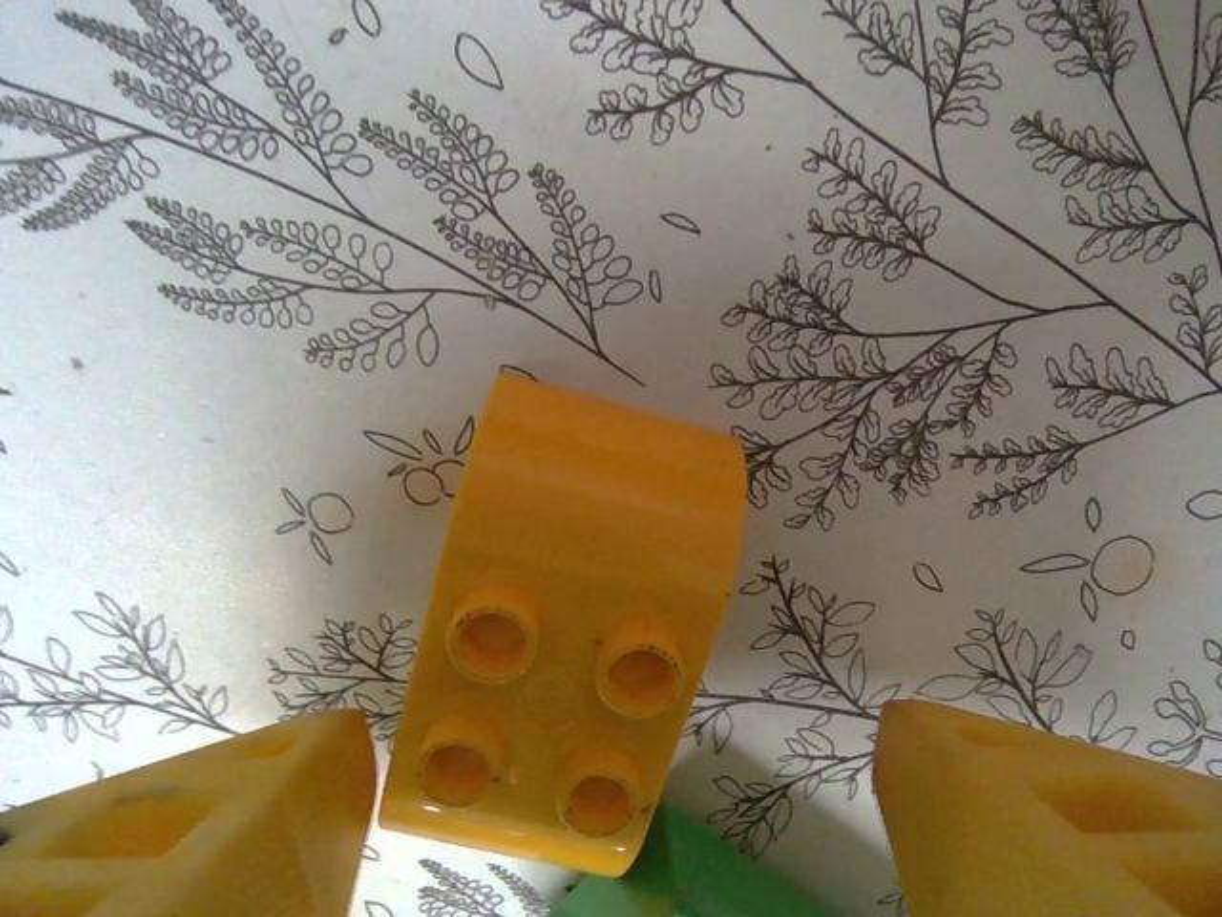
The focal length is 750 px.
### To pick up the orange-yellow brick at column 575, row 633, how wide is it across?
approx. 3.0 centimeters

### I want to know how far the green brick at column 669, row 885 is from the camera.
approx. 9.4 centimeters

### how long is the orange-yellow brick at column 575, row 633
approx. 5.8 centimeters

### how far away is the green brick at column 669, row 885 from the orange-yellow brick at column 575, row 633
approx. 4.0 centimeters

